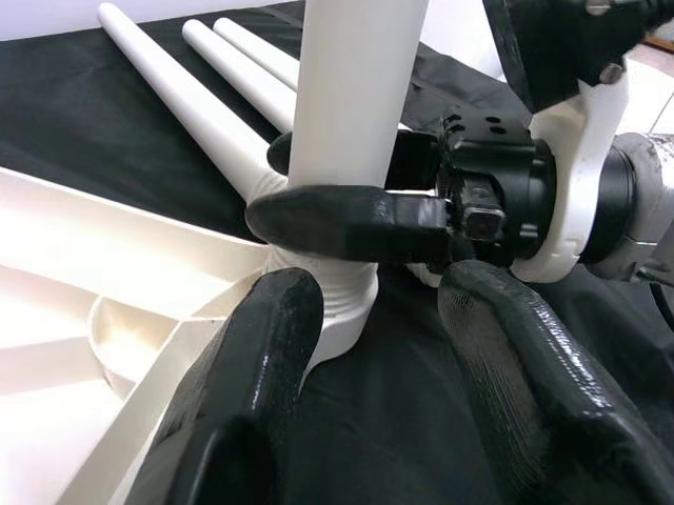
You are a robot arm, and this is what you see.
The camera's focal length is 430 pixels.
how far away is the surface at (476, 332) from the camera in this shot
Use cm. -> Approximately 7.9 cm.
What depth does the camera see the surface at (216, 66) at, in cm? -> It's 40.1 cm away.
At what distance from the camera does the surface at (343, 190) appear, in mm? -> The depth is 135 mm.
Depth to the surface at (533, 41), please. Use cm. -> 12.1 cm.
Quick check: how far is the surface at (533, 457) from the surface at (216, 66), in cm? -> Estimated: 42.3 cm.
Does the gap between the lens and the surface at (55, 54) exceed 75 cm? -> no
